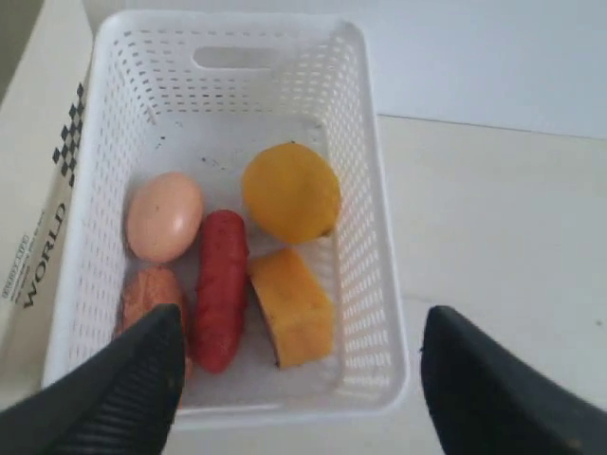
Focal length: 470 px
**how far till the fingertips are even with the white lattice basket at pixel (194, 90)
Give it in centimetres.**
22.0 cm

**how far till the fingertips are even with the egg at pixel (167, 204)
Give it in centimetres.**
15.1 cm

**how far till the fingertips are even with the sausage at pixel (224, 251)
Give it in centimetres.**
14.4 cm

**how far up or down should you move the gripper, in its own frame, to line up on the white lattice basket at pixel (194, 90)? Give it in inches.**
up by 1.5 in

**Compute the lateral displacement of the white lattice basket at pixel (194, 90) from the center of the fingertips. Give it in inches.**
left by 2.8 in

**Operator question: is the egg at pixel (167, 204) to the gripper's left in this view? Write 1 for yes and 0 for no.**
1

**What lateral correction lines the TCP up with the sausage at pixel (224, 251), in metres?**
left by 0.045 m

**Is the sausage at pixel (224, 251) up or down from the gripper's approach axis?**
down

